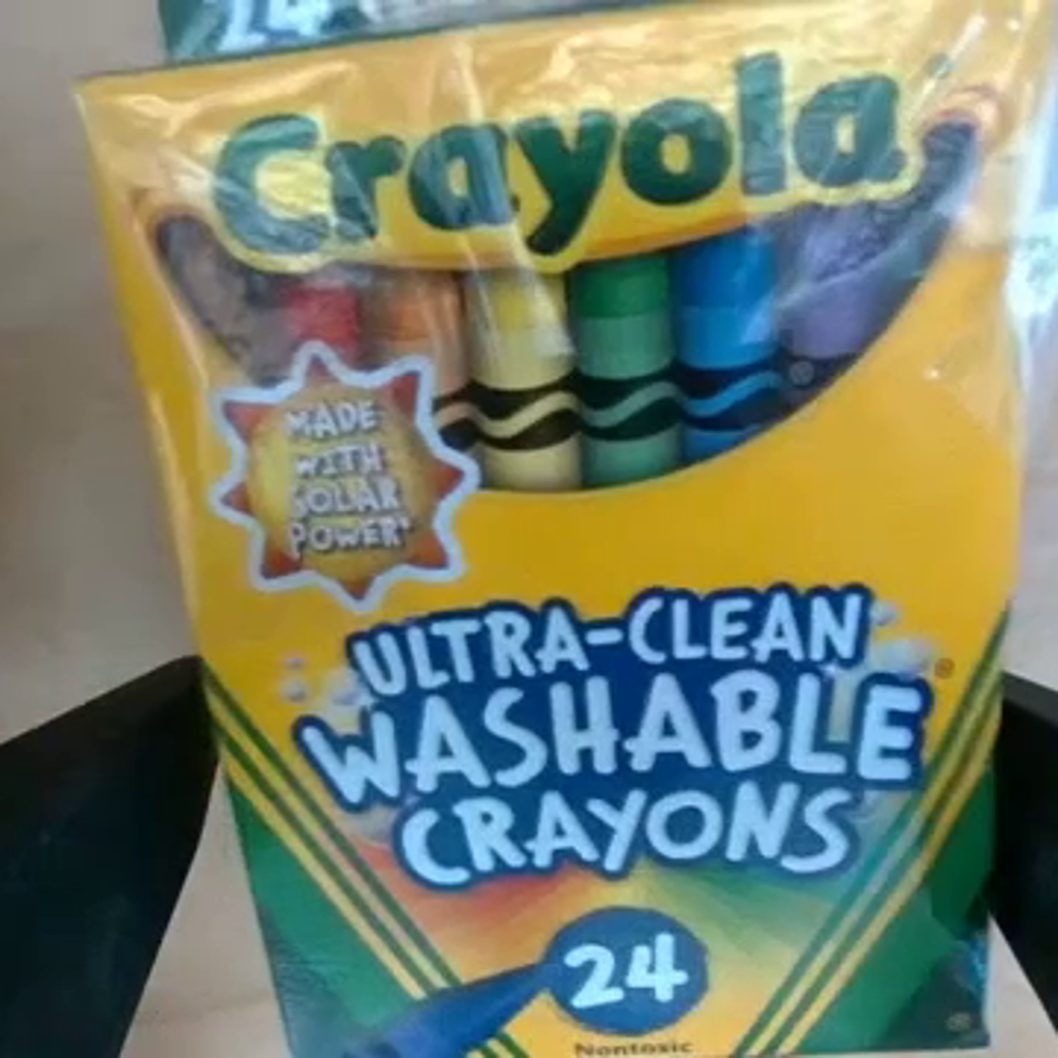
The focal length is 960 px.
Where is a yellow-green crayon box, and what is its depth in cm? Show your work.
Location: (601, 700)
Opposite edges: (177, 535), (1015, 524)
Size in the image = √((1015 - 177)² + (535 - 524)²) = 838 px
Actual size ≈ 6.8 cm
Depth = focal length × actual size / size in the image = 960 × 6.8 / 838 = 7.8 cm
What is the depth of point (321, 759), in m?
0.083
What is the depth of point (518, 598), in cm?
7.7
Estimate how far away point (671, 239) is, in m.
0.069
